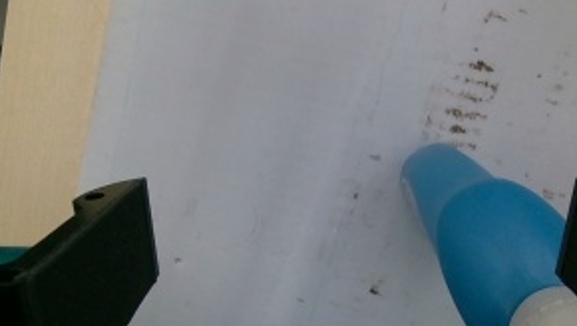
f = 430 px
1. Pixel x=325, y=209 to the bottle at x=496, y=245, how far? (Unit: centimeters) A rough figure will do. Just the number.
18
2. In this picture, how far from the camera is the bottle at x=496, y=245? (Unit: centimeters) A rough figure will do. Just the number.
15
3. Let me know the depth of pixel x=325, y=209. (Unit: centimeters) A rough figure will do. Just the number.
32
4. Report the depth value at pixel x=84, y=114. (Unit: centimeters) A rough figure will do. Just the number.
36
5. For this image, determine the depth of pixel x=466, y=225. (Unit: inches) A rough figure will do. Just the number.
6
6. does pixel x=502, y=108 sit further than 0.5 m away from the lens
Nope.
